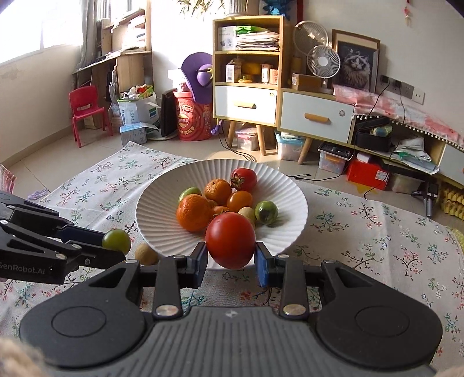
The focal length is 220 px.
[request] With columns numbered from the right edge, is the column shift that would bring the white ribbed plate at (160, 229) to the centre negative or positive?
[reply] negative
[request] Someone directly behind the camera, looking where it looks, wants to face the white ribbed plate at (160, 229). Should they turn right or left?
[reply] left
[request] Which direction should the red tomato at (231, 240) be pushed, away from the camera or toward the camera, so it ends up the same distance from the lens as the small tan round fruit at (145, 254)?
[reply] away from the camera
[request] Scanning the image from left to right, is the red tomato at (231, 240) passed before the small tan round fruit at (145, 254)?
[reply] no
[request] From the camera's view, to catch the red tomato at (231, 240) before it topples sideways into the small tan round fruit at (145, 254), put the support on its left or right side?
[reply] left
